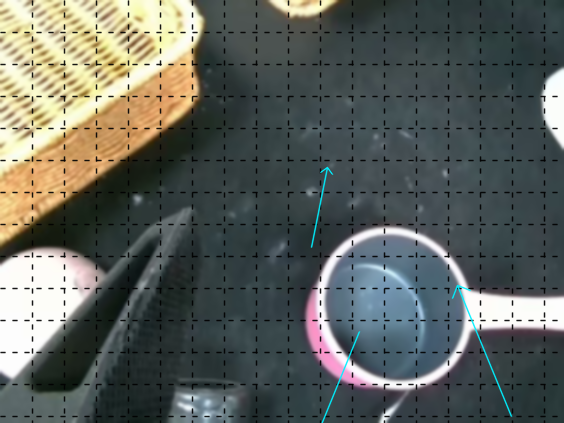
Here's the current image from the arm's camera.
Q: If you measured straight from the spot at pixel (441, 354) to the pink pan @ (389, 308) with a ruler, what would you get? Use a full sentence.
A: The estimated distance from the pink pan @ (389, 308) to the spot at pixel (441, 354) is 5.4 cm.
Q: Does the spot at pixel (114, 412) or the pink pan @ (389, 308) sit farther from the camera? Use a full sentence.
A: For the spot at pixel (114, 412) versus the pink pan @ (389, 308), the deeper object is the pink pan @ (389, 308).
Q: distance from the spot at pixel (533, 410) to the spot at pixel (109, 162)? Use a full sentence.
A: The spot at pixel (109, 162) lies at a distance from the spot at pixel (533, 410) of about 30.8 cm.
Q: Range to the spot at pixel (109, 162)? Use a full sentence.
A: The estimated depth of the spot at pixel (109, 162) from the camera is 33.6 cm.
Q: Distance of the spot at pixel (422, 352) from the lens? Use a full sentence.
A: The spot at pixel (422, 352) lies at roughly 30.9 cm from the camera.
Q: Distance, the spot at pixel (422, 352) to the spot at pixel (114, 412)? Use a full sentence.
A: The distance separating the spot at pixel (422, 352) and the spot at pixel (114, 412) is roughly 26.1 cm.
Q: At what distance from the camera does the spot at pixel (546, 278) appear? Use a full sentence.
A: Seen from the camera, the spot at pixel (546, 278) lies at a depth of 35.4 cm.
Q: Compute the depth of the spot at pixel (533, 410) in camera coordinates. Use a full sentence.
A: The range from the camera to the spot at pixel (533, 410) is 31.8 cm.
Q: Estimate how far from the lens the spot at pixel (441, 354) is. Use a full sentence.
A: From where the picture was taken, the spot at pixel (441, 354) is about 28.2 cm away.
